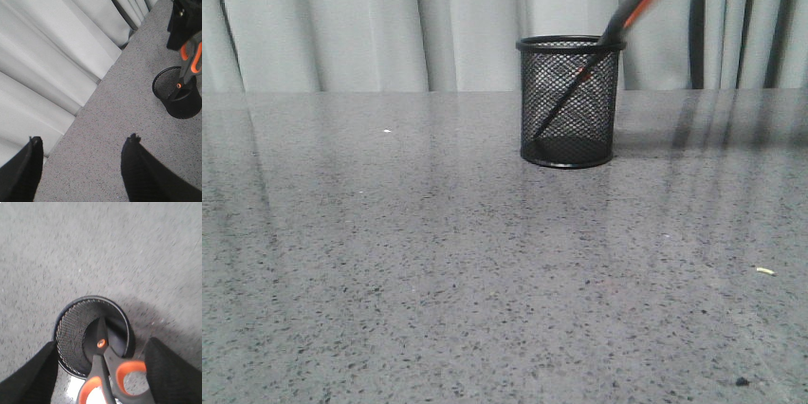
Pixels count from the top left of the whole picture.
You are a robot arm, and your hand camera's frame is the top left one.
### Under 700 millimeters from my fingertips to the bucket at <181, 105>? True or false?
True.

